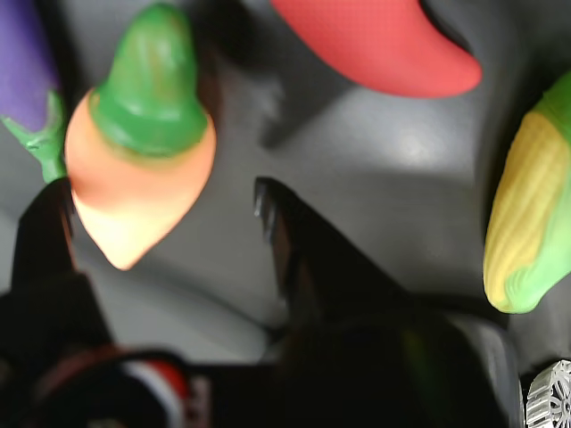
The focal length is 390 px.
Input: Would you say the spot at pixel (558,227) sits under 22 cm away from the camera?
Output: Yes.
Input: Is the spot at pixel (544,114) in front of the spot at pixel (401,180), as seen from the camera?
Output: Yes.
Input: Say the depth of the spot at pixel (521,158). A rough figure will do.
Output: 11 cm.
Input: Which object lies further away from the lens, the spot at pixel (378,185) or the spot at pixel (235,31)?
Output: The spot at pixel (378,185).
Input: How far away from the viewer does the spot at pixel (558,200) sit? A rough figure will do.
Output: 10 cm.
